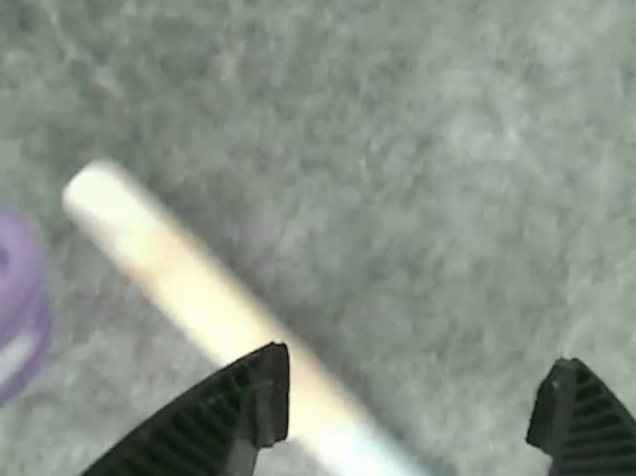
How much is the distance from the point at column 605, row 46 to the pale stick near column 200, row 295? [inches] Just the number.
3.5
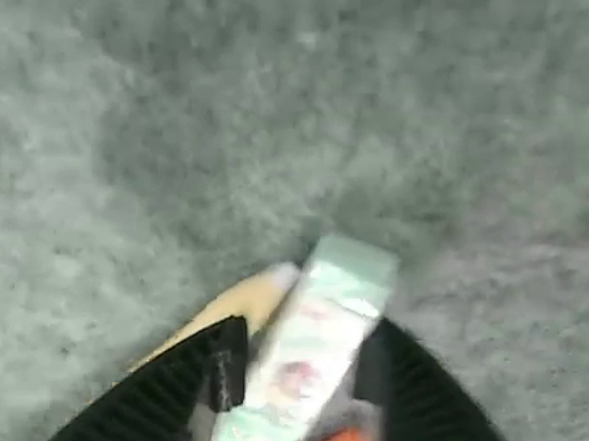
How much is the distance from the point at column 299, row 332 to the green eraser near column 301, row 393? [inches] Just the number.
0.6
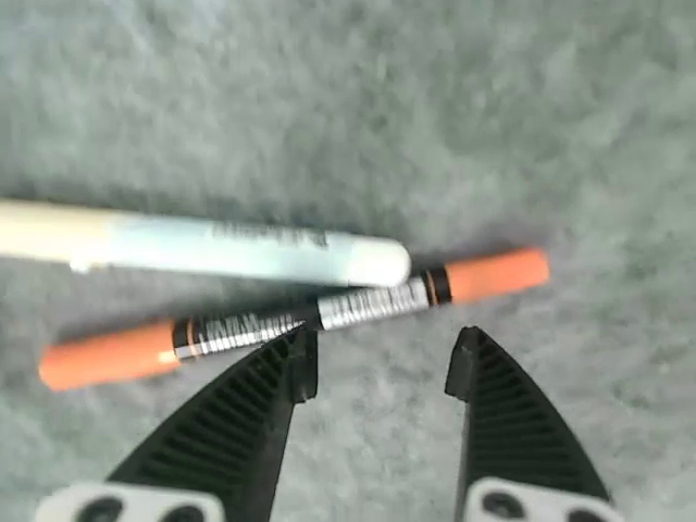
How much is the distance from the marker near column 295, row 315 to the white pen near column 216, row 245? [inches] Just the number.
1.2
